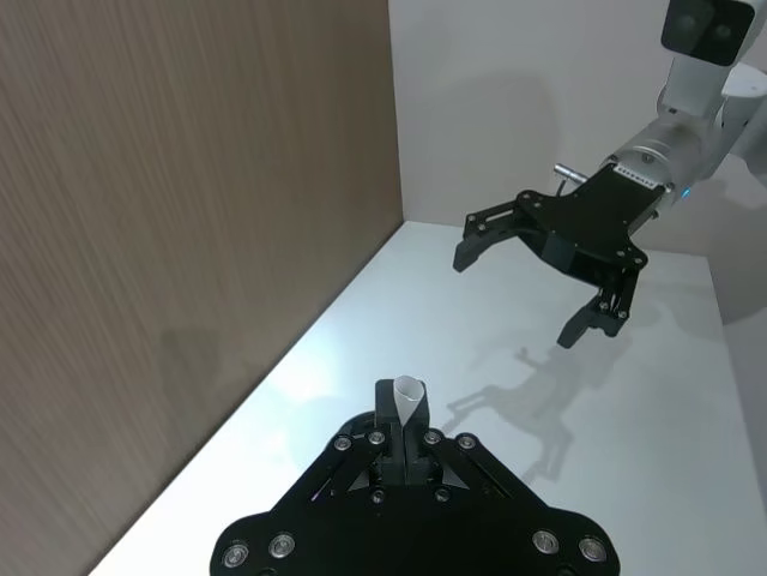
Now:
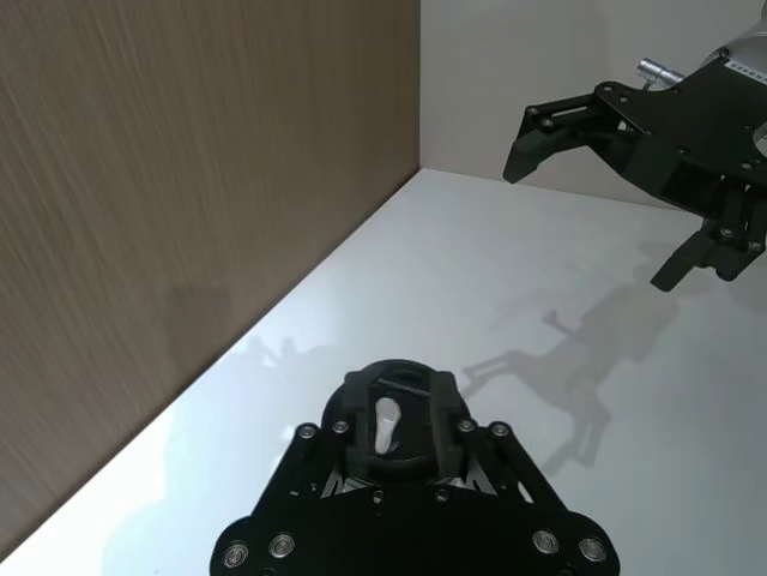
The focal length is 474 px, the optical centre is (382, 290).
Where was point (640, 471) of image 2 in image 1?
[596, 481]
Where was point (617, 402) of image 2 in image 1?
[578, 425]
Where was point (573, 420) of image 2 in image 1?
[541, 442]
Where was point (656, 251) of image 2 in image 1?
hidden
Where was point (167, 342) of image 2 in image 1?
[200, 392]
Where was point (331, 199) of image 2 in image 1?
[329, 258]
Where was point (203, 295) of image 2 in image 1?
[227, 350]
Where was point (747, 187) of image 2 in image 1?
[623, 270]
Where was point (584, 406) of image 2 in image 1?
[550, 430]
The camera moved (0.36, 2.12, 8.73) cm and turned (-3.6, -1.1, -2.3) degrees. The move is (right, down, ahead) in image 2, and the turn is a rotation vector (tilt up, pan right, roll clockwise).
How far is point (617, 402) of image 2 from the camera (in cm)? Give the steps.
Same point in image 1: (578, 425)
Lens distortion: small
With the camera's turn undone = (578, 425) rotated by (3.6, 1.1, 2.3) degrees = (580, 402)
Parallax in x = 580 - 617 = -37 px
Pixels from centre = 580 - 382 = 198 px
Depth = (focal length · move right - pixels from centre · move ahead) / parallax = (474 · 0.36 - 198 · 8.73) / (-37) = (170.64 - 1728.54) / (-37) = -1557.9 / (-37) = 42.1 cm
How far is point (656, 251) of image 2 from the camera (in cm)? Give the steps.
Same point in image 1: hidden, so can't triangulate
Depth by eye ≈ 64.6 cm
